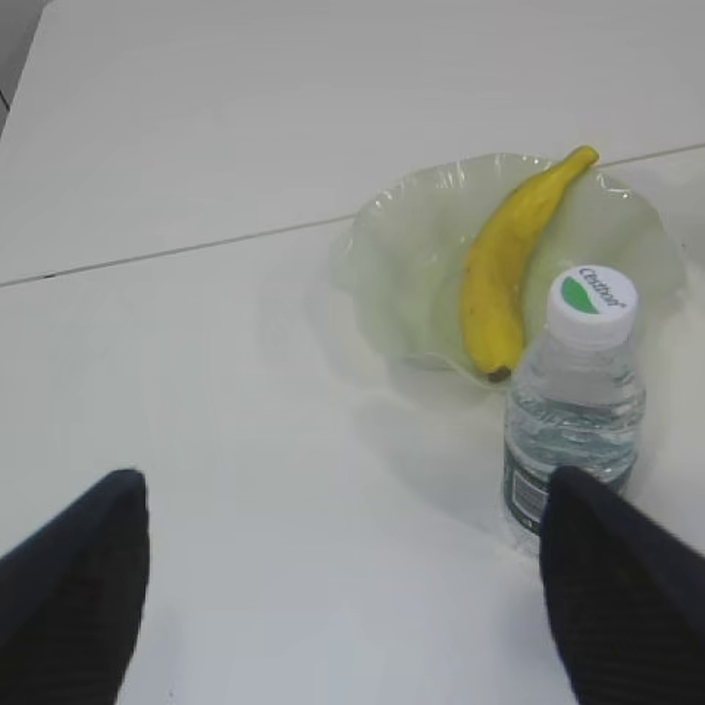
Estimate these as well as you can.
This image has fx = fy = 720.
the pale-green plate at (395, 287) left or right of hand = Right.
fingertip-to-banana lateral offset = Right 111 millimetres.
the banana distance from viewpoint = 484 millimetres.
axial distance tip to the pale-green plate = 400 millimetres.
